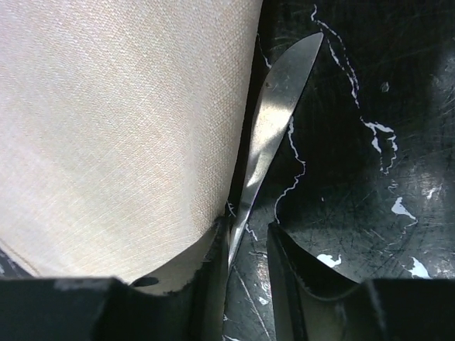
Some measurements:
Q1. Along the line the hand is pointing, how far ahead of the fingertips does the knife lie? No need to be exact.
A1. Around 0.02 metres

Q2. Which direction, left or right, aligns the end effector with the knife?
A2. Right

